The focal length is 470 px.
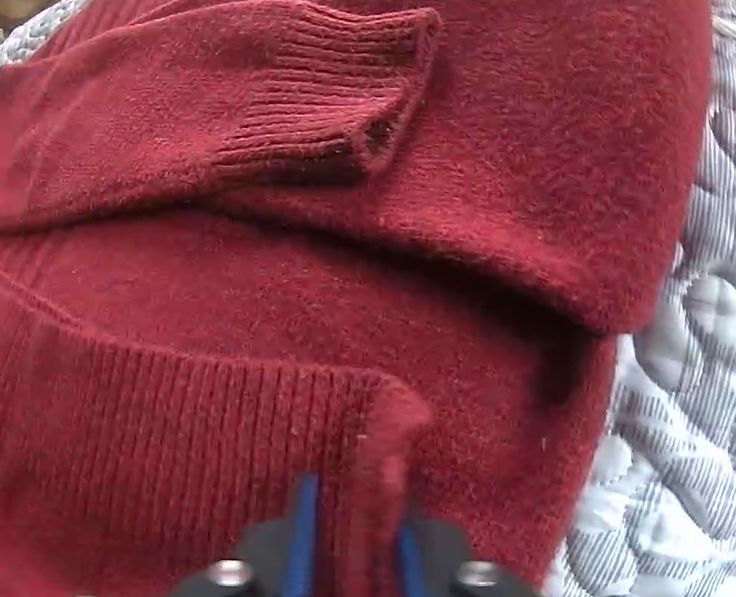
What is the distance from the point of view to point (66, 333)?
0.16 meters

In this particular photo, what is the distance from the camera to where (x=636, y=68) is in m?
0.11

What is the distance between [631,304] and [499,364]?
3.9 cm

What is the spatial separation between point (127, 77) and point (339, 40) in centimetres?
12.8

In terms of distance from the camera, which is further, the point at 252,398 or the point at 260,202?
the point at 260,202

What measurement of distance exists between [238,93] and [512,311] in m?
0.14

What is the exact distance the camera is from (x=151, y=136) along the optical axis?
18.8cm

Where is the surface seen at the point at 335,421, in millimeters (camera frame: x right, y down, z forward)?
(-9, 32, 120)

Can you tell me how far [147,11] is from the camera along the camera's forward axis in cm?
23.5

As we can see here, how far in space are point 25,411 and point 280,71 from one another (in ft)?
0.56

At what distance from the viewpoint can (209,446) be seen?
124 millimetres

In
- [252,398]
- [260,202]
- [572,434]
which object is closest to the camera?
[572,434]

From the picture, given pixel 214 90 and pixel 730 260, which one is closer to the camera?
pixel 730 260

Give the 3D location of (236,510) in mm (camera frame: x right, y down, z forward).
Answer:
(-37, 59, 118)

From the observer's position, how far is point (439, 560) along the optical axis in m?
0.08

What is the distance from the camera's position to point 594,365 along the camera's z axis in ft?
0.36

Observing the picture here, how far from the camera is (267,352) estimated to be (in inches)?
5.68

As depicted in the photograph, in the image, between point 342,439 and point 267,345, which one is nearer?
point 342,439

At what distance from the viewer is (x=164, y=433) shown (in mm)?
129

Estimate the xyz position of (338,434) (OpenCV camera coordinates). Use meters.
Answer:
(-0.008, 0.035, 0.118)

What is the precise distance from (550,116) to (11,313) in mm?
237

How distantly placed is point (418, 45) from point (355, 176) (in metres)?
0.06

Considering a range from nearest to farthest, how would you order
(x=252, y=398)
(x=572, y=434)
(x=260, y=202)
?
(x=572, y=434), (x=252, y=398), (x=260, y=202)
